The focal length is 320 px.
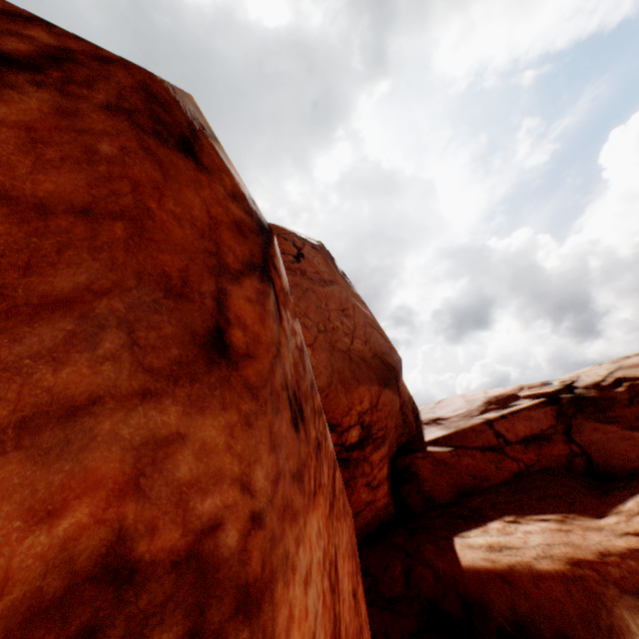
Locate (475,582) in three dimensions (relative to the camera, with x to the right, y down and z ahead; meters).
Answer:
(3.61, 6.08, 7.38)

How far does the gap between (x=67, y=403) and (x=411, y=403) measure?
1572 cm

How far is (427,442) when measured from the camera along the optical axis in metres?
12.4

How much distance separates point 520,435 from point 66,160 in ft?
48.0

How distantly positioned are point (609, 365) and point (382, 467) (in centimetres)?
1350

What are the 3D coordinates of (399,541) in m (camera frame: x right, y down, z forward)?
(2.29, 6.32, 9.09)

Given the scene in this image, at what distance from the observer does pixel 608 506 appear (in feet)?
28.9

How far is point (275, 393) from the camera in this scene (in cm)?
210

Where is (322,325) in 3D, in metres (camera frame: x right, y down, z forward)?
(0.11, 0.21, 10.38)

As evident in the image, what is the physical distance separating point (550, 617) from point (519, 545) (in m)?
1.52

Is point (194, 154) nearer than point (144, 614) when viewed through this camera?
No

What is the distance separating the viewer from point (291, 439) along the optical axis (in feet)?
7.49

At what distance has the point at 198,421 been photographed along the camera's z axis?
4.74 ft

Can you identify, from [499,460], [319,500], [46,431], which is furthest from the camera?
[499,460]

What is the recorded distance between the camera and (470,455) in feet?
37.6

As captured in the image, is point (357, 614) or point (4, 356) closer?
point (4, 356)

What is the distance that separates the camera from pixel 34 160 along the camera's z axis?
1314 millimetres

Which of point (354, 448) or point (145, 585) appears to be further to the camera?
point (354, 448)

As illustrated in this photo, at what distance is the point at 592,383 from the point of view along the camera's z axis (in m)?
13.1

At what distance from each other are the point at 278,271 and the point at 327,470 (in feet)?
7.15

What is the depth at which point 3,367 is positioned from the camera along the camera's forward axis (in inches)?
39.6

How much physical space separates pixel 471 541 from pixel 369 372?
209 inches

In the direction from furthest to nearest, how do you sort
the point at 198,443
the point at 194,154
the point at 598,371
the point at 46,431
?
the point at 598,371
the point at 194,154
the point at 198,443
the point at 46,431
